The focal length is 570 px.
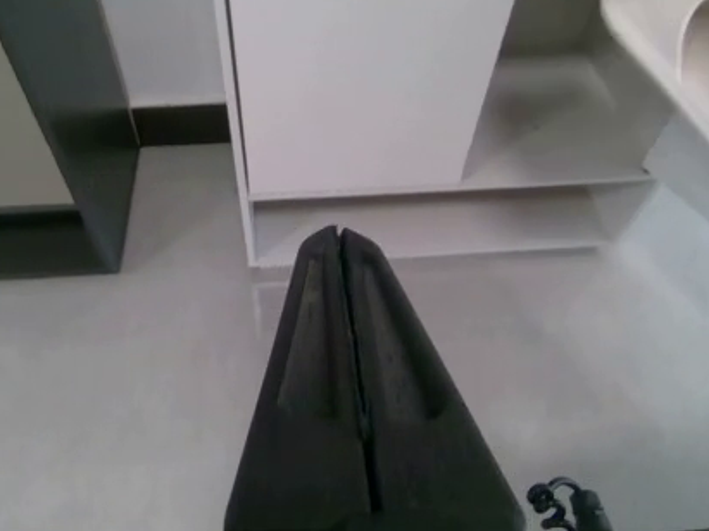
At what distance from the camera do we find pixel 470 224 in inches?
31.74

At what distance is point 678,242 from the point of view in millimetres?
853

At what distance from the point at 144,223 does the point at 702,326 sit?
2.484 feet

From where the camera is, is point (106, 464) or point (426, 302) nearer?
point (106, 464)

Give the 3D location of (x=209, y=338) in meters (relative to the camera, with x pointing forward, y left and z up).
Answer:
(0.696, 0.183, -0.092)

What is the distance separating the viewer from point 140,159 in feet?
2.826

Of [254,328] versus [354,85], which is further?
[254,328]

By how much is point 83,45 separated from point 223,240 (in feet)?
0.984

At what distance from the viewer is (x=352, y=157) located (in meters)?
0.627

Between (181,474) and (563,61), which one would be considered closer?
(181,474)

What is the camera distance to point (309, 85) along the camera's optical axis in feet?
1.792

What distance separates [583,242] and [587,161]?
13.5 centimetres

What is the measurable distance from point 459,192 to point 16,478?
2.166ft

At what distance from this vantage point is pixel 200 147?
2.914ft

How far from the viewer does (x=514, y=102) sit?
0.766 meters

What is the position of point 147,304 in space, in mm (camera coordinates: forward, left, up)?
(717, 271, -51)

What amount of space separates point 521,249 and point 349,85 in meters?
0.368

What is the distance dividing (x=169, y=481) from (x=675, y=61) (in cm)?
57.6

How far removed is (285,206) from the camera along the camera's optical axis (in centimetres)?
78.8

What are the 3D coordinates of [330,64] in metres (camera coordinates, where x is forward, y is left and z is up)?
(0.532, 0.024, 0.187)

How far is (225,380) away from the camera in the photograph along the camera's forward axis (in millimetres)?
666
